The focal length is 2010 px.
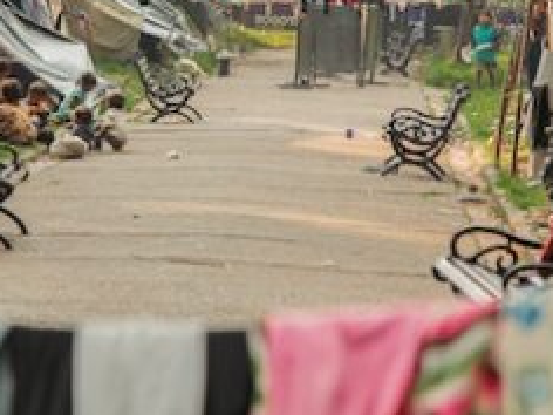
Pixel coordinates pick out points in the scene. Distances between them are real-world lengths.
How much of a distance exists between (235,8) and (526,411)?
6029cm

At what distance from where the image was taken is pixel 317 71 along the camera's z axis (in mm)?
41383

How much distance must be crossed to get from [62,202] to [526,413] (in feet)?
48.3

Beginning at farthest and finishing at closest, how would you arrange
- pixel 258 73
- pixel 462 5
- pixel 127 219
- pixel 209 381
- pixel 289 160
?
pixel 462 5
pixel 258 73
pixel 289 160
pixel 127 219
pixel 209 381

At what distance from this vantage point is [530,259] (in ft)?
48.9

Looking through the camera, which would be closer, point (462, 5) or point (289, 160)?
point (289, 160)

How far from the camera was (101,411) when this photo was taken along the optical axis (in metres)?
4.41

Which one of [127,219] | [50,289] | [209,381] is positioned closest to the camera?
[209,381]

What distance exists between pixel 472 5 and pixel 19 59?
2433cm

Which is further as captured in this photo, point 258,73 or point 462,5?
point 462,5

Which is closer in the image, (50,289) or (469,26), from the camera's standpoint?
(50,289)

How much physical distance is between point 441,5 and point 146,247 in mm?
41965

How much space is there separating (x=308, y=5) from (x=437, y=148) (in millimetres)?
18738

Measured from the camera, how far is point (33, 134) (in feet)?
79.8

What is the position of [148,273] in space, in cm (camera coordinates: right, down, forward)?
(-93, 48, 1456)

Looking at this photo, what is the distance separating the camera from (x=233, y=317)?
12.8 meters

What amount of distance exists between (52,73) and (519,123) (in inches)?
296

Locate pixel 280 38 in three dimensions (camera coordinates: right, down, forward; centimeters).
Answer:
(11, -526, 6250)

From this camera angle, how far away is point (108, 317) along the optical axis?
12.5 metres

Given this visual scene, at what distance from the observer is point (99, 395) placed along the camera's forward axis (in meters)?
4.43

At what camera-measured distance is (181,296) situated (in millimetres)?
13584

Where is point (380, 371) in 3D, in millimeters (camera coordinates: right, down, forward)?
(223, 350, 4315)

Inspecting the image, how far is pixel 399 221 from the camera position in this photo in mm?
18555
